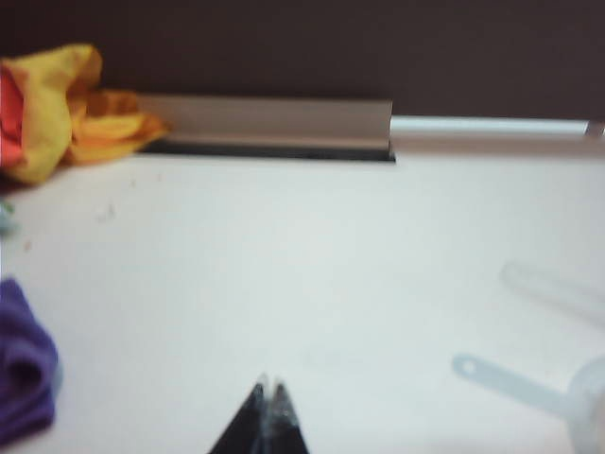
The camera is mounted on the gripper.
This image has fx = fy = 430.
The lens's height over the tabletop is 22 cm.
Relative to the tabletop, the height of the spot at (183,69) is 9 cm.
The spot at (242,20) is 15 cm above the tabletop.
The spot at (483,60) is 11 cm above the tabletop.
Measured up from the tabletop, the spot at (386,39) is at 13 cm.
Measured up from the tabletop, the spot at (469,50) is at 12 cm.
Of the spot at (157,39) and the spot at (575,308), the spot at (157,39) is higher.
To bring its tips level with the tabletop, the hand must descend 14 cm.
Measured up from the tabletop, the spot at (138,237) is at 0 cm.
